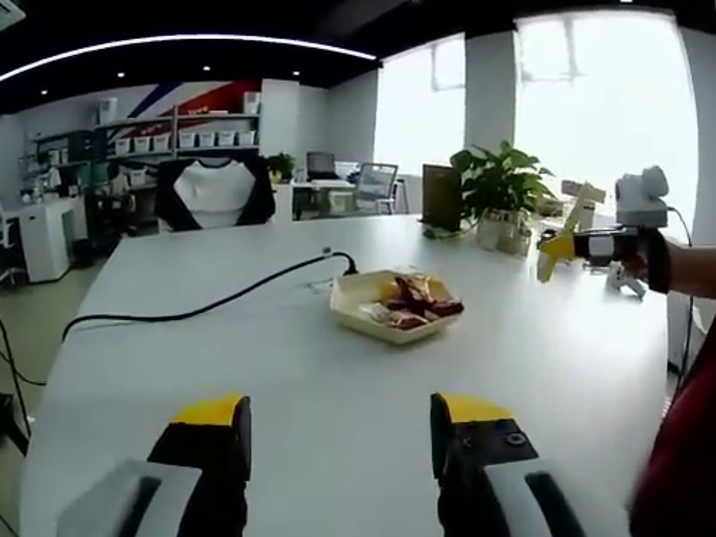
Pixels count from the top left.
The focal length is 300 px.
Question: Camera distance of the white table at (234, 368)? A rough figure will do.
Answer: Approximately 32 cm.

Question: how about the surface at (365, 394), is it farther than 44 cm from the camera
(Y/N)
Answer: N

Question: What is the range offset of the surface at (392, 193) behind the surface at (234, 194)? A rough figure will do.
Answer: My estimate is 176 cm.

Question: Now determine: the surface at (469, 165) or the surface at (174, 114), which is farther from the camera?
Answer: The surface at (174, 114) is more distant.

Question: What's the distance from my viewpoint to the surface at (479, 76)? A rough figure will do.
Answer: Depth: 235 cm.

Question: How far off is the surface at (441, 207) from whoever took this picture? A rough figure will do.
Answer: About 115 cm from the camera.

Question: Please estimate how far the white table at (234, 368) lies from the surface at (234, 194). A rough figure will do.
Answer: It comes to 89 cm.

